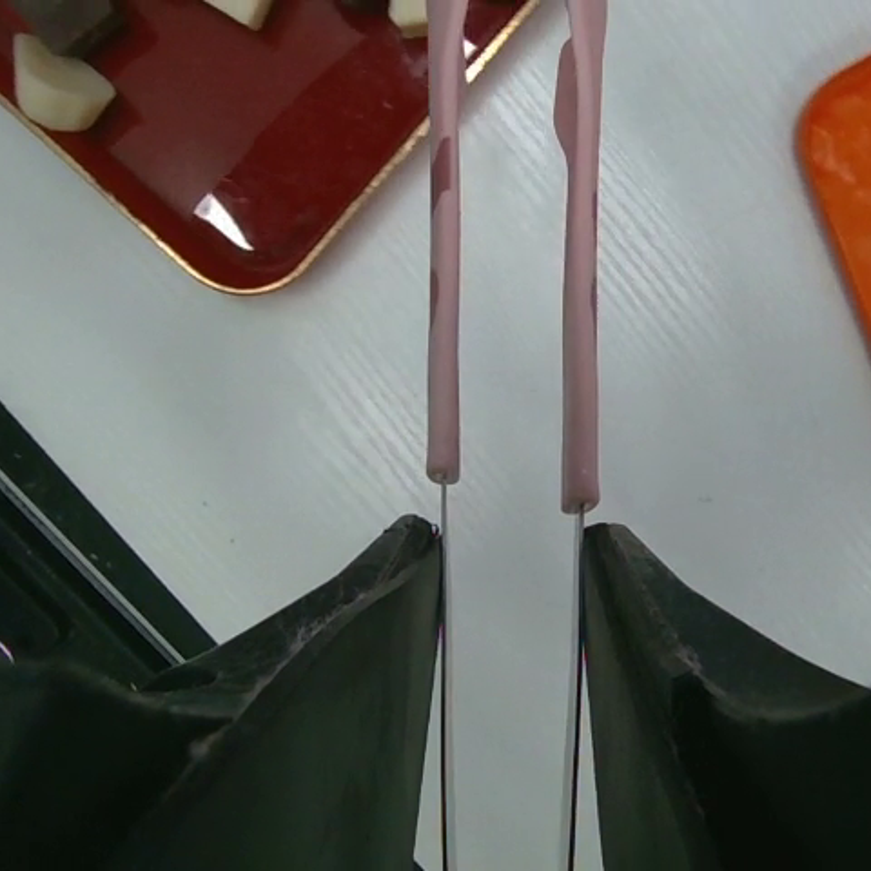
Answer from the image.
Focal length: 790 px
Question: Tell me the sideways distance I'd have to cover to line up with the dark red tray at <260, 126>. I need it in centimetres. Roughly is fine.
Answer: left: 9

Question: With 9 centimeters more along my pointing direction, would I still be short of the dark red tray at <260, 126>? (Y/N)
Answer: Y

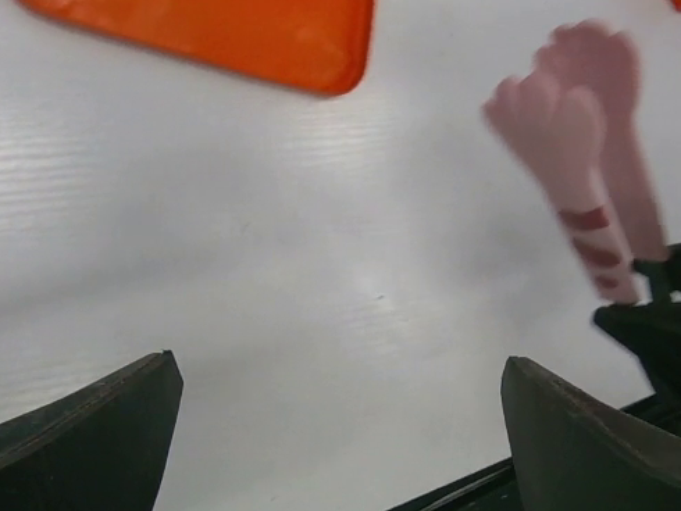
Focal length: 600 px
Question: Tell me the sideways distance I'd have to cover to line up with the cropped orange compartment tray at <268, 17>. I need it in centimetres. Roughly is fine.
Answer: left: 5

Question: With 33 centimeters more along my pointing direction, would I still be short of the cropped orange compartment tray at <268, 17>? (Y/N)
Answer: N

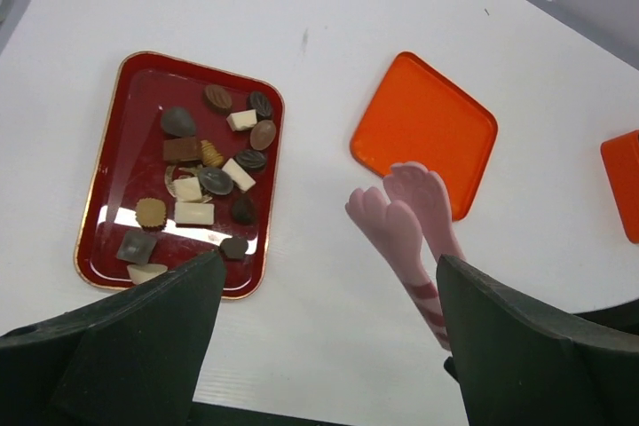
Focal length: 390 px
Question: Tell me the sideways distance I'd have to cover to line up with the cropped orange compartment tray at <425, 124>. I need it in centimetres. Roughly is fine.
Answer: right: 11

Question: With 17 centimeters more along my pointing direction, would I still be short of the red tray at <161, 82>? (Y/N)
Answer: Y

